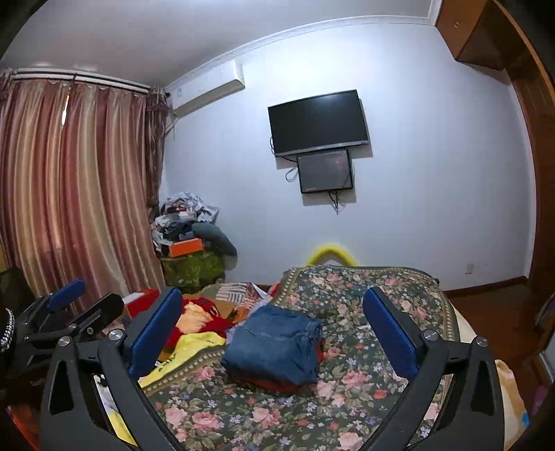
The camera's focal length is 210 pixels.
Prompt: From where this photo was taken, how far away is pixel (433,230)?
Response: Seen from the camera, pixel (433,230) lies at a depth of 1.42 m.

Prompt: From where this photo was taken, how far away is pixel (243,185)?
Response: Seen from the camera, pixel (243,185) lies at a depth of 1.95 m.

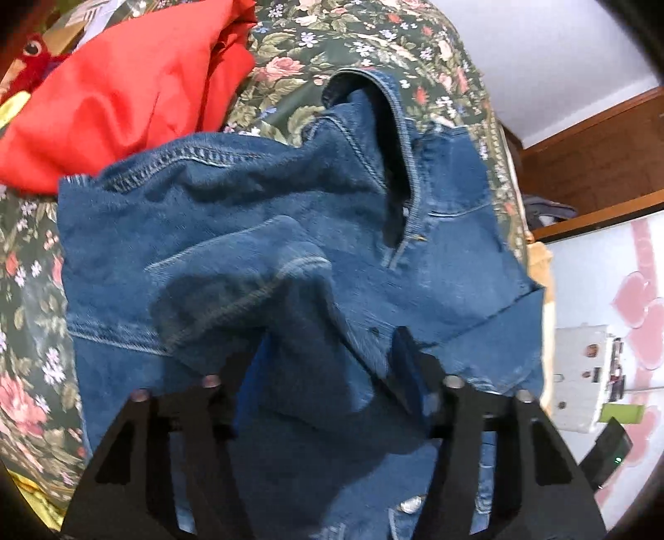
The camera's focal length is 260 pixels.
Prompt: From where this photo was taken, how far away is the blue denim jacket near (248,216)?
Response: Seen from the camera, the blue denim jacket near (248,216) lies at a depth of 0.14 m.

Prompt: From where this photo was taken, how far away is pixel (249,165)?
Response: Seen from the camera, pixel (249,165) lies at a depth of 0.12 m.

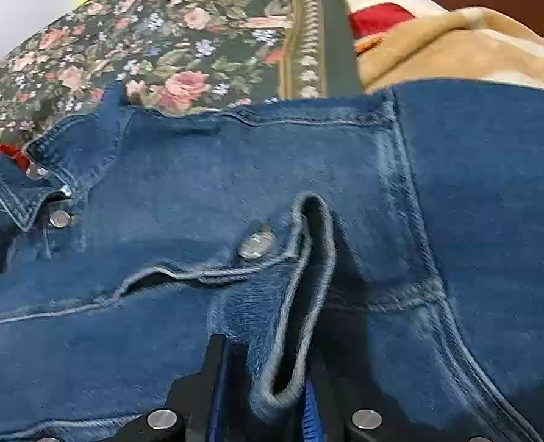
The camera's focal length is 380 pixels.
Prompt: From where this photo was taken, how far away is pixel (121,106)?
Response: Seen from the camera, pixel (121,106) lies at a depth of 0.29 m.

Prompt: From where this photo was taken, how far away is pixel (441,18)?
Response: Seen from the camera, pixel (441,18) lies at a depth of 0.24 m.

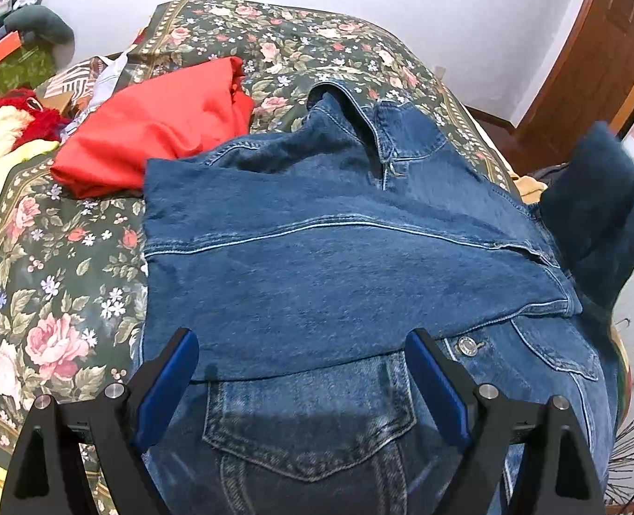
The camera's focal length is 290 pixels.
Prompt: From where this photo was taken, how far away is the folded red garment near (151,127)?
Response: Seen from the camera, the folded red garment near (151,127) lies at a depth of 0.25 m.

Prompt: From where this photo was taken, how far away is the blue denim jacket near (347,258)?
Response: Seen from the camera, the blue denim jacket near (347,258) lies at a depth of 0.20 m.

